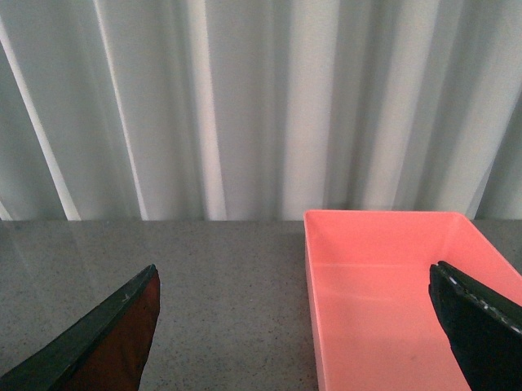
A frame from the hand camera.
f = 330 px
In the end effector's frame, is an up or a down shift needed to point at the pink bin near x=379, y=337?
Down.

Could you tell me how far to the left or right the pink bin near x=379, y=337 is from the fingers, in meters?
Right 0.147 m.

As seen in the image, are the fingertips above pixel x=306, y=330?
Yes.

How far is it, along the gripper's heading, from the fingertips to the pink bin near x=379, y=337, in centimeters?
20.0 cm.

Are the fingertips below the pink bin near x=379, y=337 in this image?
No.

